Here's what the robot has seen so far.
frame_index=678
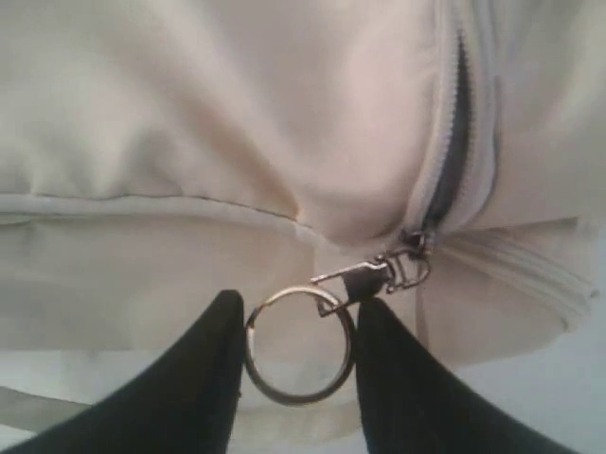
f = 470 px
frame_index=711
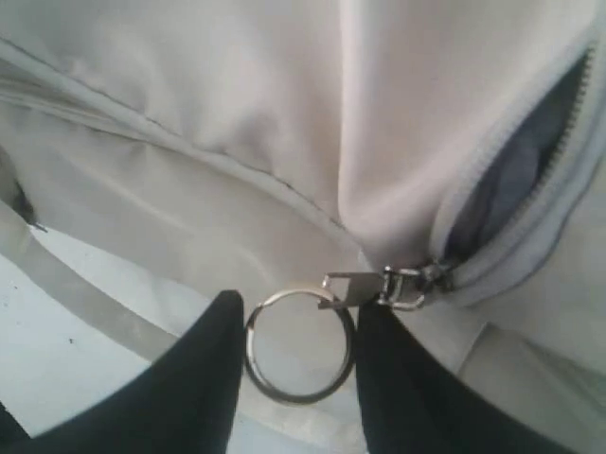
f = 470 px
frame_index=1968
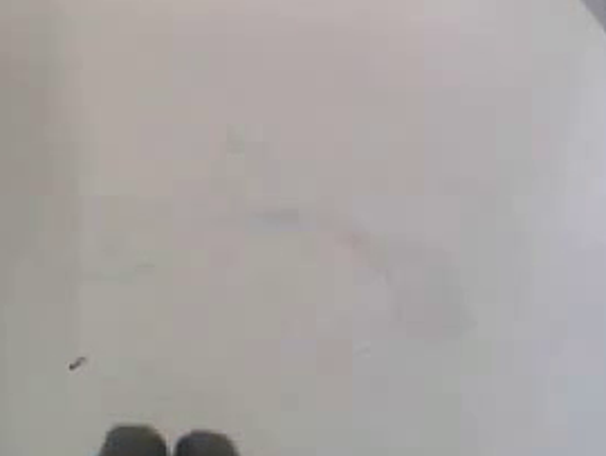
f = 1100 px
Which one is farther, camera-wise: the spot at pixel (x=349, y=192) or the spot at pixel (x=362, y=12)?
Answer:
the spot at pixel (x=362, y=12)
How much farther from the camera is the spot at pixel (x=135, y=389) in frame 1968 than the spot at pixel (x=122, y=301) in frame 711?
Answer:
5.0 cm
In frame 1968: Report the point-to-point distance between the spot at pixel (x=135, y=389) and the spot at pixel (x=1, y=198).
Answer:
11.2 cm
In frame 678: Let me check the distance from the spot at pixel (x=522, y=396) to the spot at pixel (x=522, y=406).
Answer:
0.5 cm
